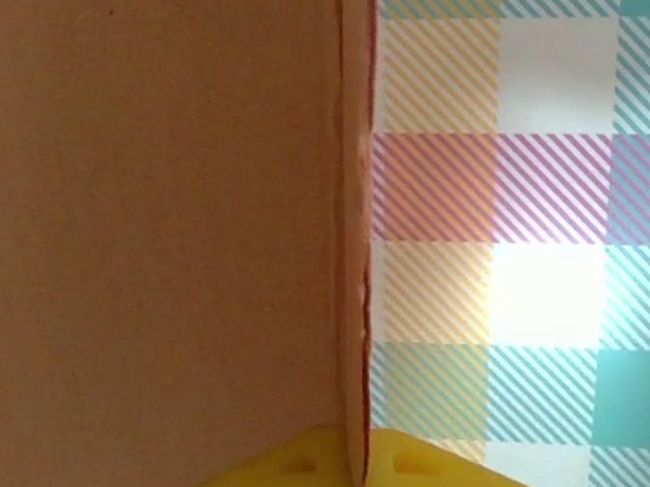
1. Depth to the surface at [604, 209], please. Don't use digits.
Fifty-three centimetres.
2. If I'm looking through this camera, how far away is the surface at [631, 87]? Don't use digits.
Fifty-one centimetres.
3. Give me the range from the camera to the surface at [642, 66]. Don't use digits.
Fifty centimetres.
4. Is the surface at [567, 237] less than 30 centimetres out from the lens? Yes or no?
No.
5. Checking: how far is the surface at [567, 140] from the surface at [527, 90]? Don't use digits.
Five centimetres.
